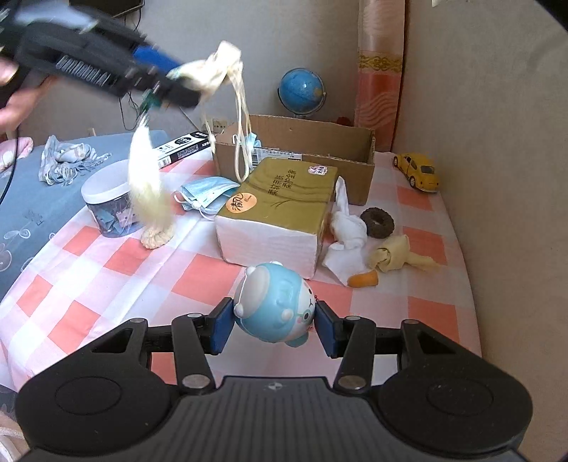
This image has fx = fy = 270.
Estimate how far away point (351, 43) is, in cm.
91.6
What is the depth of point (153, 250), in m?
0.28
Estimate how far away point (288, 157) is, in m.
0.33
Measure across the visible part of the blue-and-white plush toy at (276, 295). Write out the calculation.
Real size ≈ 3.9 cm
Endpoints: (264, 340), (284, 267)
Size in pixels = sqrt((284 - 264)^2 + (340 - 267)^2) = 76 px
